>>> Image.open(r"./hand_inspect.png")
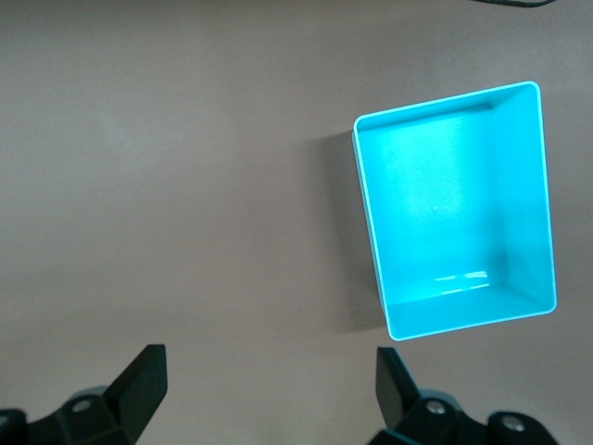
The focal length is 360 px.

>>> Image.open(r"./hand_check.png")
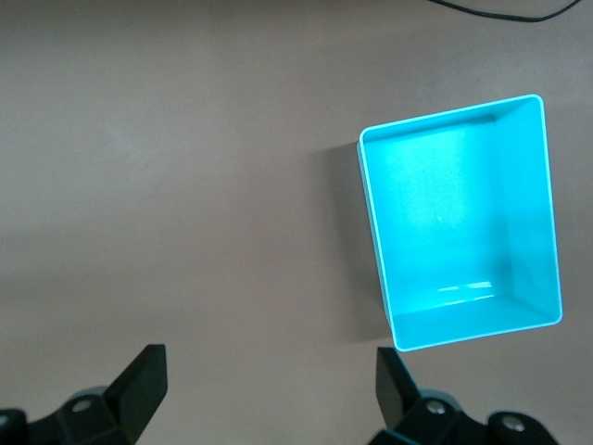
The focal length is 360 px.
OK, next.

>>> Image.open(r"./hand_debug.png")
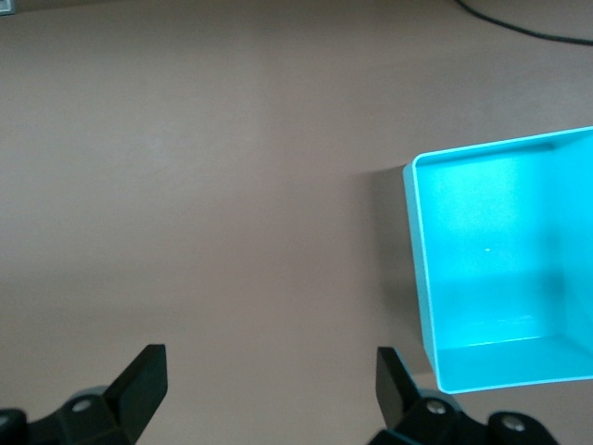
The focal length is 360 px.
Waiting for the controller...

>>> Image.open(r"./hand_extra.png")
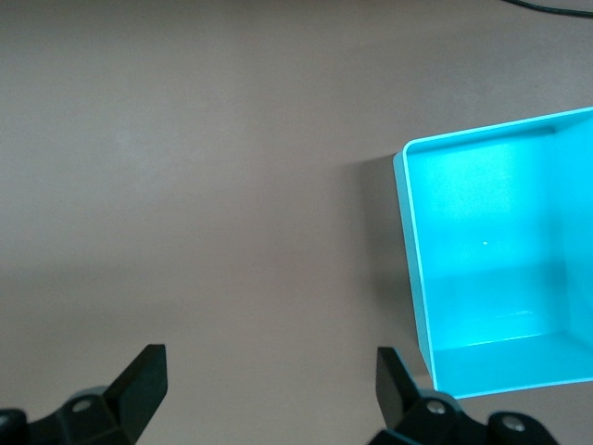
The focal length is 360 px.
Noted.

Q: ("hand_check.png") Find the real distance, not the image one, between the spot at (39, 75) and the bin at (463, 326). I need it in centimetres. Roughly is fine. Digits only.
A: 77
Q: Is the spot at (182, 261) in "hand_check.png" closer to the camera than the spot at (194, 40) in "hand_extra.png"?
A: no
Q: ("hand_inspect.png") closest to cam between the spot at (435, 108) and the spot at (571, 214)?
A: spot at (435, 108)
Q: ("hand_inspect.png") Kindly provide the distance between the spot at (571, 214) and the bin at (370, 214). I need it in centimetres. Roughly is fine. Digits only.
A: 36
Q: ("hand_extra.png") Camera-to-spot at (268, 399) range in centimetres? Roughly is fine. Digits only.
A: 56
